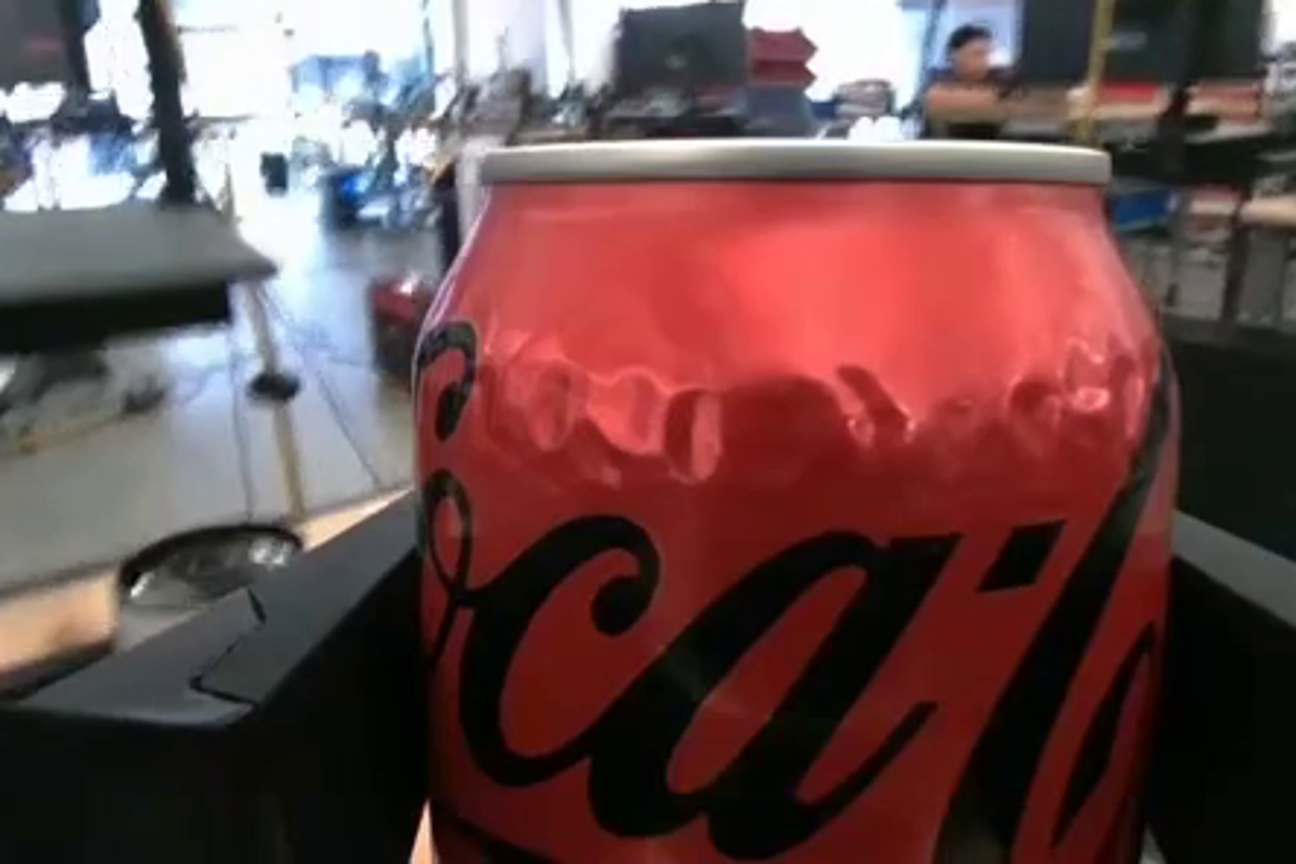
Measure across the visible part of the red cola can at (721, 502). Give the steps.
Physical size ≈ 5.9 cm
Edges: (424, 502), (1169, 502)
Size in pixels = 1169 - 424 = 745 px
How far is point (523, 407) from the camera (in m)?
0.07
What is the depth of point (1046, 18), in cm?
270.3
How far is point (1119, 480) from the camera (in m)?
0.07
